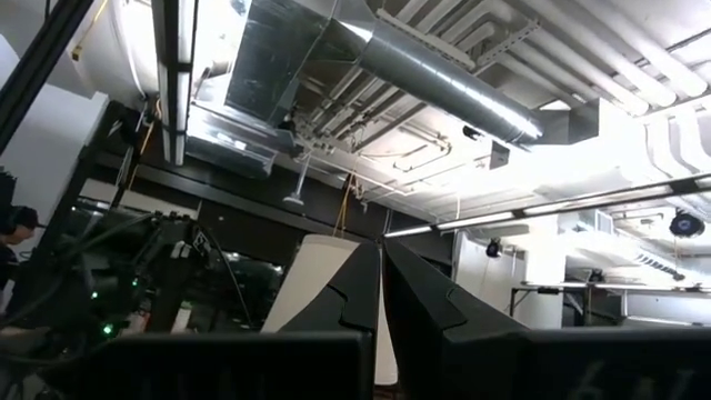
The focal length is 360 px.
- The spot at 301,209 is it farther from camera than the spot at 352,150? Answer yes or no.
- Yes.
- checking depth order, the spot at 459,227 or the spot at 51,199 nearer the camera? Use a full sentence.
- In the comparison between the spot at 459,227 and the spot at 51,199, the closer to the camera is the spot at 51,199.
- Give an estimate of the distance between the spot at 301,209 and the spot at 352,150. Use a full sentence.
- The distance of the spot at 301,209 from the spot at 352,150 is about 1.25 m.
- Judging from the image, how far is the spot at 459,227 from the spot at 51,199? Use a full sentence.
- Taking depth into account, the spot at 459,227 and the spot at 51,199 are 4.32 m apart.
